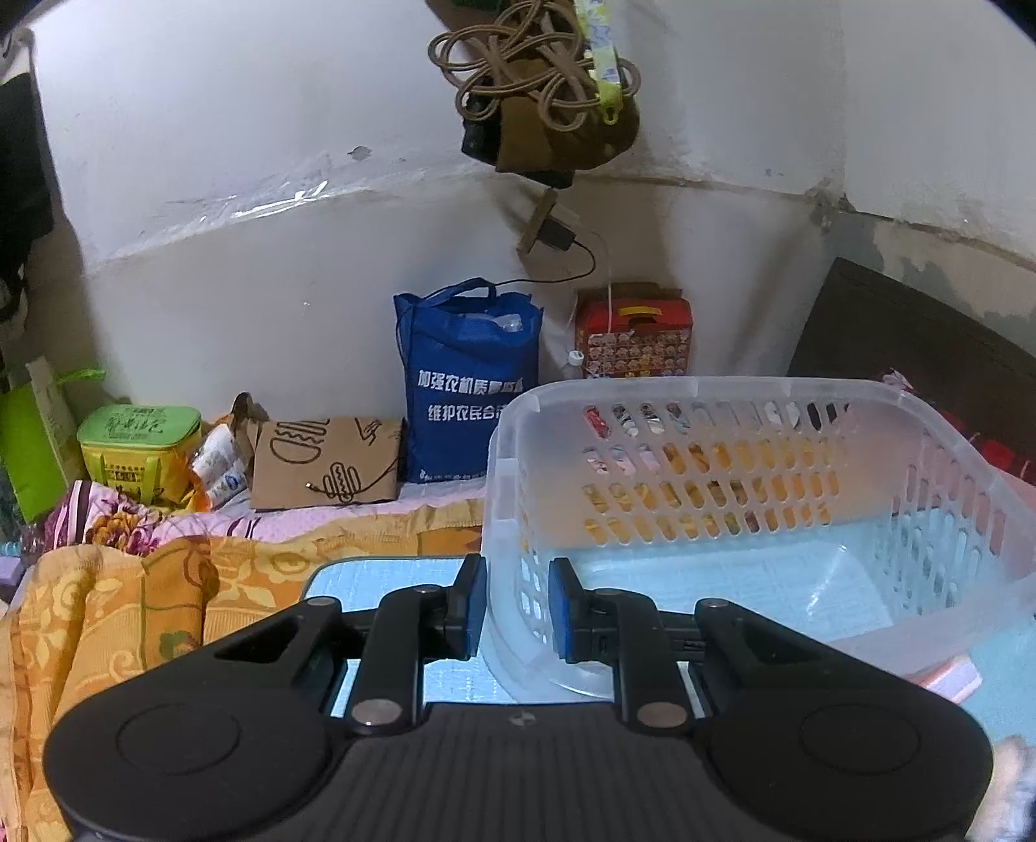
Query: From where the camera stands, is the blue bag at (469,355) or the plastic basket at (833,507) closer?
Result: plastic basket
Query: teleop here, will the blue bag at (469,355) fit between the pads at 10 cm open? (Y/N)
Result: N
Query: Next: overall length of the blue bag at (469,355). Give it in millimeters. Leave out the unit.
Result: 371
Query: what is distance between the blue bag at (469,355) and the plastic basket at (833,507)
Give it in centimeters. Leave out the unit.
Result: 64.4
